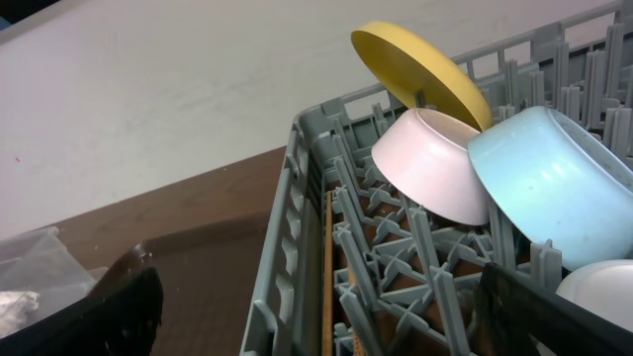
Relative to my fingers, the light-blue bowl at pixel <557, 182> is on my right.
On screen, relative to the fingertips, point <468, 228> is higher.
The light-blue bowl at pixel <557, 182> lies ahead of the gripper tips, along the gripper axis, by 9.2 centimetres.
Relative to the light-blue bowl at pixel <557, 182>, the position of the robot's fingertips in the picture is lower.
